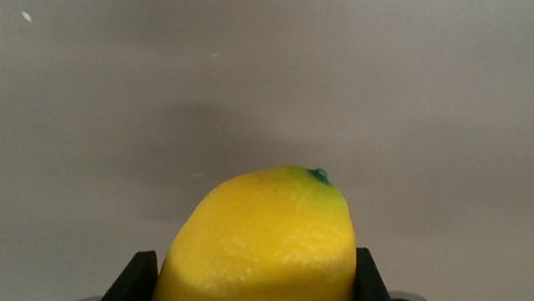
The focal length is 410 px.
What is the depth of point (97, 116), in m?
0.27
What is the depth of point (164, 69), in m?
0.26
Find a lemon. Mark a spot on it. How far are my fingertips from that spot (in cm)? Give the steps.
Where the fingertips would meet: pixel (252, 263), depth ≈ 16.4 cm
Lemon: pixel (253, 289), depth ≈ 11.1 cm
Forward = object depth - fingertip depth = 11.1 - 16.4 = -5.3 cm
Right of the fingertips ≈ 0.4 cm
Down from the fingertips ≈ -1.2 cm
Straight-line distance = sqrt(forward^2 + right^2 + down^2) = sqrt((-5.3)^2 + 0.4^2 + (-1.2)^2) = 5.4 cm
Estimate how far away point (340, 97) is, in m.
0.26
